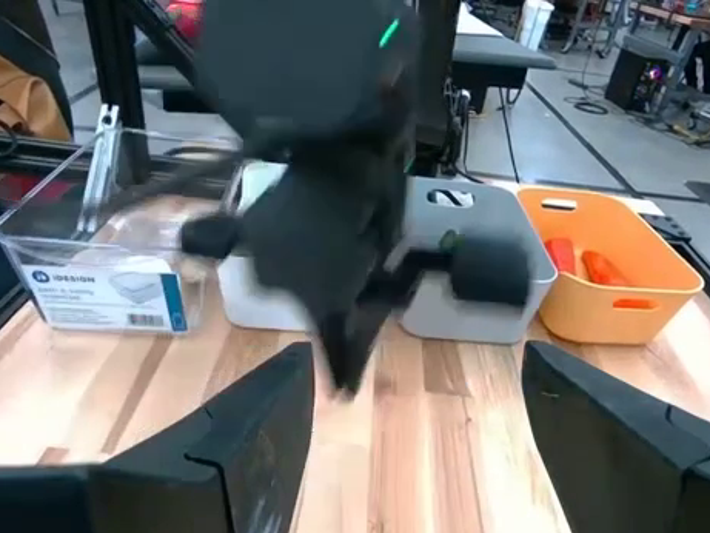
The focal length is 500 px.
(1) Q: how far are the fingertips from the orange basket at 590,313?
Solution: Around 15.9 in, I'd say.
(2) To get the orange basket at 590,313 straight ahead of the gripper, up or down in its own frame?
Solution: It's down.
